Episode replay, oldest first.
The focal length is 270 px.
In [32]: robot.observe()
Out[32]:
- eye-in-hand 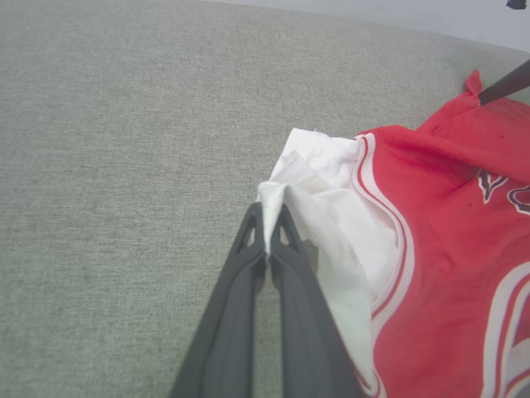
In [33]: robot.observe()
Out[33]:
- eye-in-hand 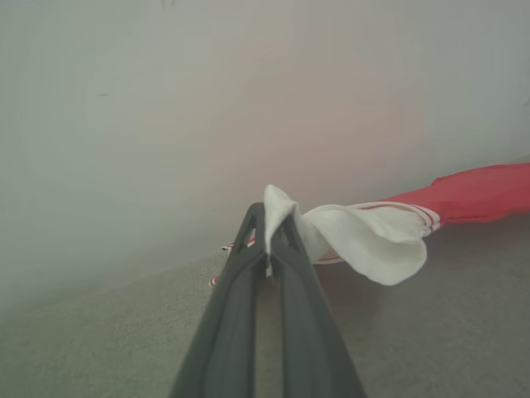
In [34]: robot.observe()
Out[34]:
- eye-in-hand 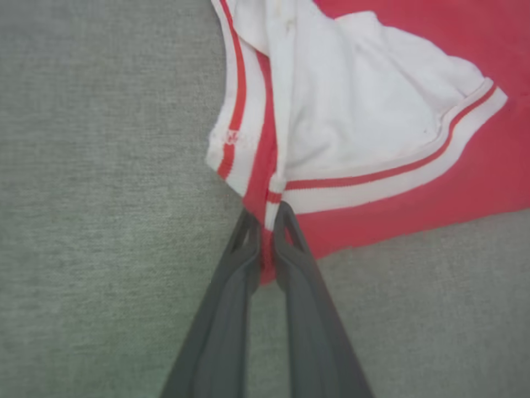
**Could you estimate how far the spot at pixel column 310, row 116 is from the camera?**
About 126 mm.

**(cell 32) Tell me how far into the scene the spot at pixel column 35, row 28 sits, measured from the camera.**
Roughly 260 mm.

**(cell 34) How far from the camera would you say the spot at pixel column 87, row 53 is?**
Its depth is about 134 mm.

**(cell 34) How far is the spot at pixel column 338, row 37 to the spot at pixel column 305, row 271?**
About 120 mm.

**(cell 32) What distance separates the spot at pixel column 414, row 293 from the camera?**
The camera is 151 mm from the spot at pixel column 414, row 293.

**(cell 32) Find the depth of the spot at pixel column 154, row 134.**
195 mm from the camera.

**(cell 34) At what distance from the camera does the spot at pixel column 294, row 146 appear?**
The spot at pixel column 294, row 146 sits about 121 mm away.

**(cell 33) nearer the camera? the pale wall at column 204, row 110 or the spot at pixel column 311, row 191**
The pale wall at column 204, row 110, it seems.

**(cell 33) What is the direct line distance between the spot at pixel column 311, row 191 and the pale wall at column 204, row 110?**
Close to 232 mm.

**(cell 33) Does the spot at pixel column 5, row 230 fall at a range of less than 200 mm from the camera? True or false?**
false

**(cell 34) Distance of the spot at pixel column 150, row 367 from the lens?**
Maybe 109 mm.

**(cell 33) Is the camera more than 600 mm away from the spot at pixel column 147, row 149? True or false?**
false

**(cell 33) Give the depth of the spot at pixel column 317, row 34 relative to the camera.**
About 368 mm from the camera.

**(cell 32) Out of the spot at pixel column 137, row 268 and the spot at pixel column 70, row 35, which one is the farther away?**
The farther one is the spot at pixel column 70, row 35.

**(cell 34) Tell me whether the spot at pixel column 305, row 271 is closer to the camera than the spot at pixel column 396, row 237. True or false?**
true

